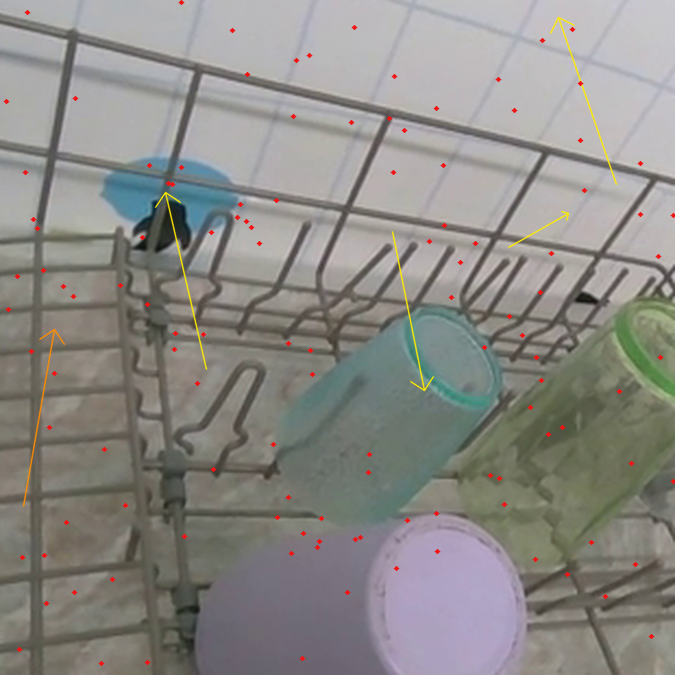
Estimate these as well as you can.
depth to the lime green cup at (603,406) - 39cm
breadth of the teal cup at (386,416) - 7cm
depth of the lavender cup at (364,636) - 26cm
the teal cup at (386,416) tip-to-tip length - 12cm
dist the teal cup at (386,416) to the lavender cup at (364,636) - 14cm
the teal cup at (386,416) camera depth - 38cm
